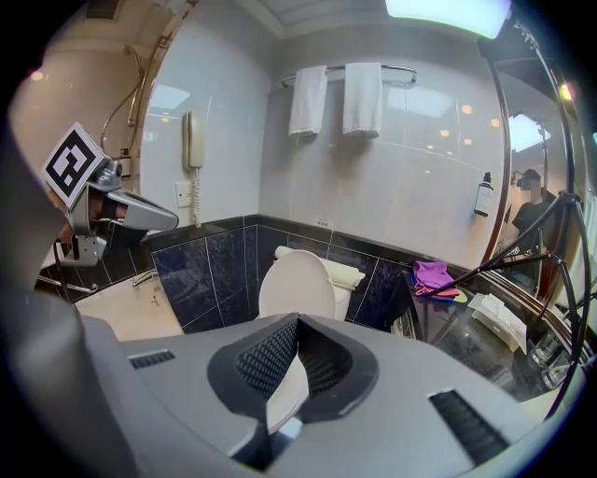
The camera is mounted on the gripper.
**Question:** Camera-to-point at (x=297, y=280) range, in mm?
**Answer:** 554 millimetres.

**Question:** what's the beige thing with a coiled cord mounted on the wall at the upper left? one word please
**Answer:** phone

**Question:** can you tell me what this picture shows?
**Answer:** a fisheye view of a bathroom with a toilet in the middle, a bathtub on the left and a dark counter on the right, seen from behind a grey gripper.

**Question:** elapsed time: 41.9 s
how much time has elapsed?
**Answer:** 41.9 s have elapsed.

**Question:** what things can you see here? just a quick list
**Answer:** toilet, towels, wall phone, bathtub, bottle, cloths, counter, mirror, gripper

